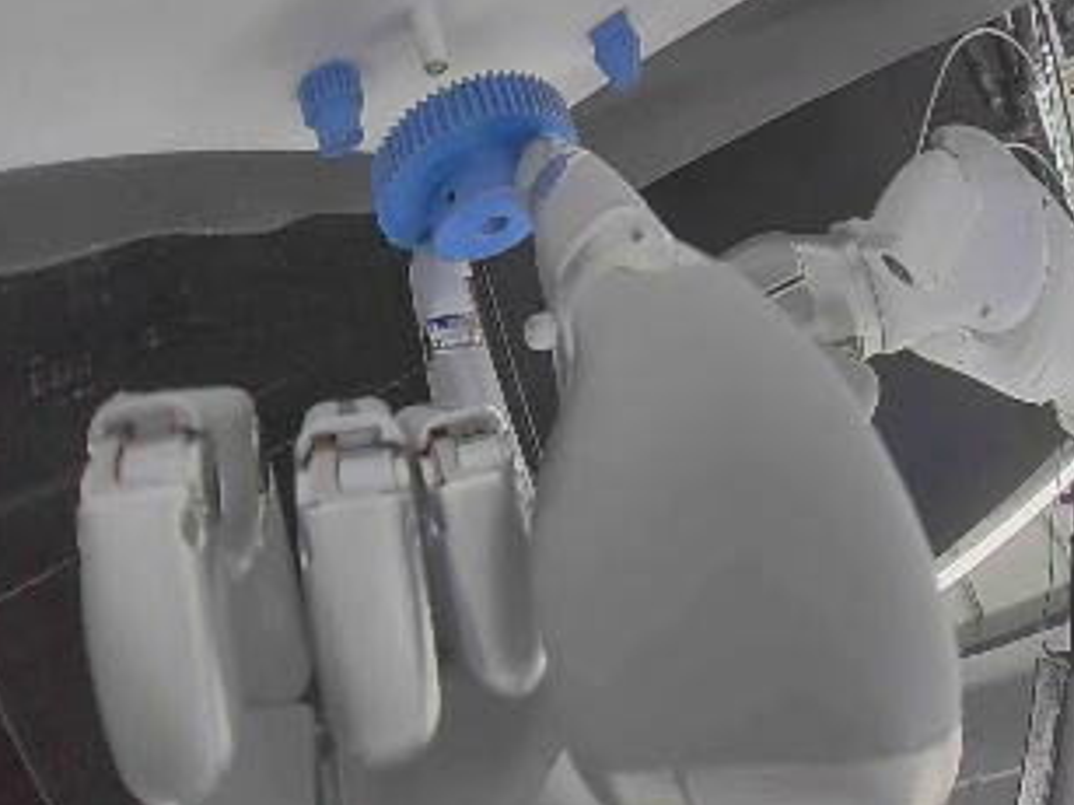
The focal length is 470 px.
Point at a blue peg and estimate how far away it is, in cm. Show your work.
Location: (330, 103)
Edge pixels: (330, 61), (330, 155)
Apparent size = 155 − 61 = 94 px
Real size ≈ 2.6 cm
Distance from the camera = focal length × real size / apparent size = 470 × 2.6 / 94 = 13.0 cm
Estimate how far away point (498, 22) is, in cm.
16.5
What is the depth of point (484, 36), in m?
0.17
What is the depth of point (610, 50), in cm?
19.3
